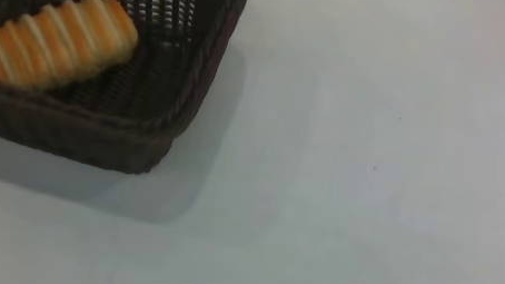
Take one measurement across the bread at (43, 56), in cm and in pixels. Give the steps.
Real size ≈ 5.4 cm
Opposite edges: (32, 16), (53, 88)
Size in pixels = √((53 - 32)² + (88 - 16)²) = 75 px
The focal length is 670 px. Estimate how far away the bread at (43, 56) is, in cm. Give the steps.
Distance from the camera = focal length × real size / size in pixels = 670 × 5.4 / 75 = 48.2 cm
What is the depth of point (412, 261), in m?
0.487
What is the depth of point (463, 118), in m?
0.556
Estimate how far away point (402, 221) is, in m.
0.504
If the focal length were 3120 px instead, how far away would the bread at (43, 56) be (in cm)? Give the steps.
Distance from the camera = focal length × real size / size in pixels = 3120 × 5.4 / 75 = 224.6 cm
